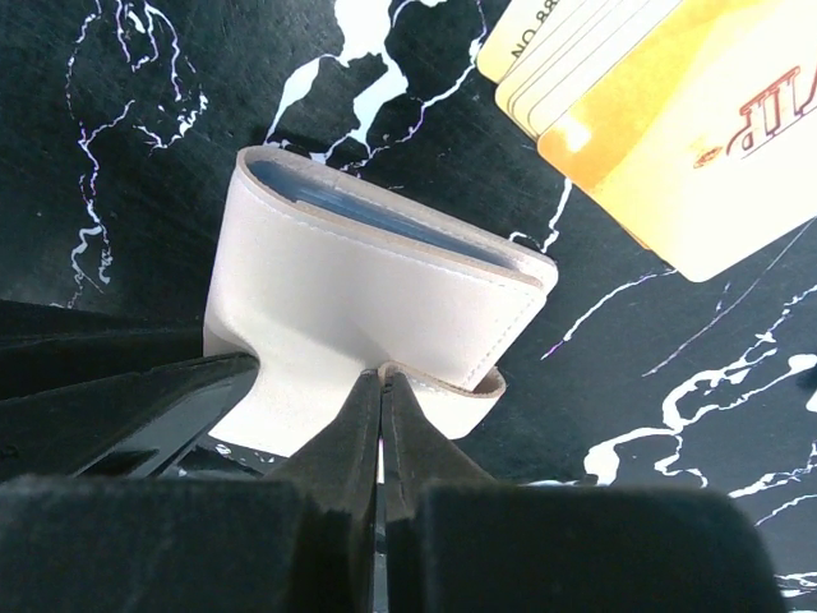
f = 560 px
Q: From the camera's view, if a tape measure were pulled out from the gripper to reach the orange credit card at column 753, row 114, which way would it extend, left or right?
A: right
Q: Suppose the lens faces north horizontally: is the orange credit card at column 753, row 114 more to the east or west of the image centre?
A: east
